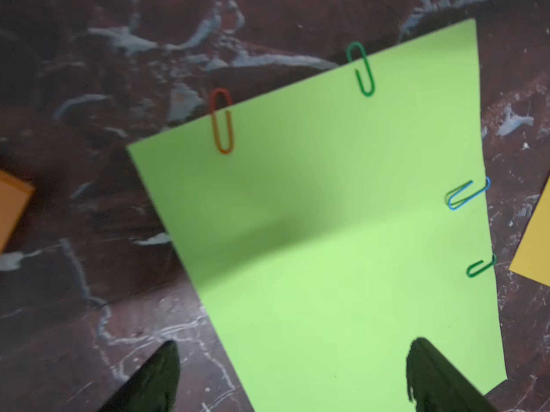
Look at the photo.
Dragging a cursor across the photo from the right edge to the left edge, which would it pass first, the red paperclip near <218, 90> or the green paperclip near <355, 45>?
the green paperclip
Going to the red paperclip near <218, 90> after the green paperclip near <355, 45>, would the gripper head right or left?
left
